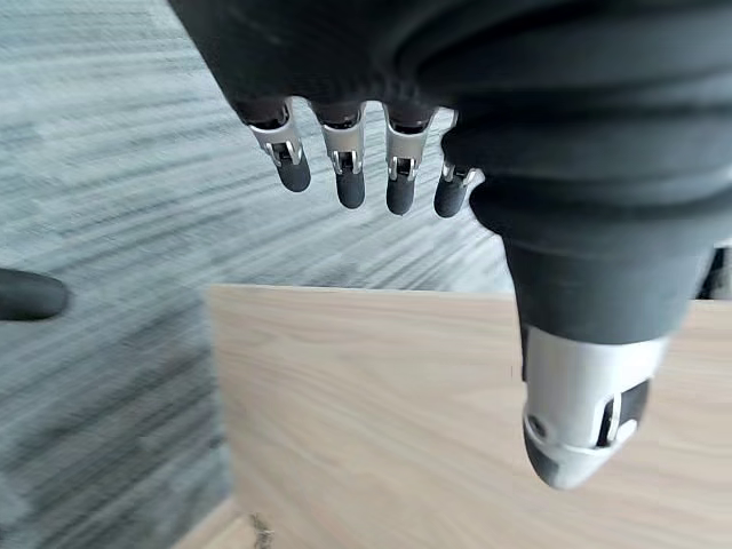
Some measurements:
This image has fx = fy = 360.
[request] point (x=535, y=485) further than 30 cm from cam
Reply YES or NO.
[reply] NO
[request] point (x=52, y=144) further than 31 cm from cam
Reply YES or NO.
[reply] YES
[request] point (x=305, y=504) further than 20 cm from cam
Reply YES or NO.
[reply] YES
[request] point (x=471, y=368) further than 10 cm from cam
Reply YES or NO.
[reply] YES
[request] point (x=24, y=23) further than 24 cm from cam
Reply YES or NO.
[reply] YES
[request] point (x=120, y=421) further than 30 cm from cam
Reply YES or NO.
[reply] YES
